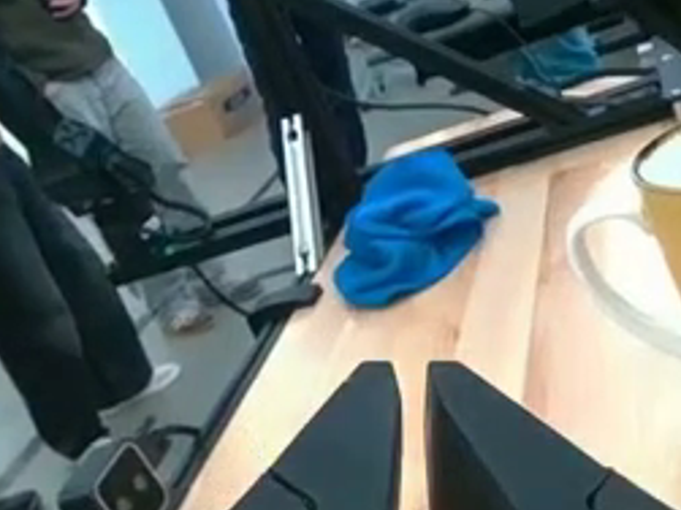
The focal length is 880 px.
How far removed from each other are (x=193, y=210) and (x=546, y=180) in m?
0.402

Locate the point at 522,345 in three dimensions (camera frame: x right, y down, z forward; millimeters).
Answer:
(99, 49, 478)

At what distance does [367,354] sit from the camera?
0.549 m

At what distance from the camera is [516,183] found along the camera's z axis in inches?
27.51

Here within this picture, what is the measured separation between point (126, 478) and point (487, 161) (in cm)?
42.3

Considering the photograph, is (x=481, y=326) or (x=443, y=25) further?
(x=443, y=25)

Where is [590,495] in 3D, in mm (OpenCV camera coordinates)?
(20, 19, 69)

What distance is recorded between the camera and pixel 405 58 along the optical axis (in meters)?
0.774

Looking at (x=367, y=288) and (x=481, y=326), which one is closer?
(x=481, y=326)

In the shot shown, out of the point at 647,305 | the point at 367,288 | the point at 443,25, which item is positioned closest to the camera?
the point at 647,305

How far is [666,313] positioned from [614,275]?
0.201ft

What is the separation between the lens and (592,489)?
0.230ft

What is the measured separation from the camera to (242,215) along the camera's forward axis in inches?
35.09

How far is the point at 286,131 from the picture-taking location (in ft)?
2.582

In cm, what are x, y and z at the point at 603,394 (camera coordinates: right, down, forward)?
(12.3, 6.5, 41.2)

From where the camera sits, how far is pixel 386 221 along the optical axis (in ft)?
2.096

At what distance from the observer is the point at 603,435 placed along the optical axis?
0.386 metres

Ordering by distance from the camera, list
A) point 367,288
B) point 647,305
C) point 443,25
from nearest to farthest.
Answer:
point 647,305
point 367,288
point 443,25

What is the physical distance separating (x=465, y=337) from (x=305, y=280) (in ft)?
0.700

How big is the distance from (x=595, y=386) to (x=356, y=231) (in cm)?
26.0

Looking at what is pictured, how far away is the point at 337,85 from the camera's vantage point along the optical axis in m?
0.812

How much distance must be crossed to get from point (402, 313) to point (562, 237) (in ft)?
0.383
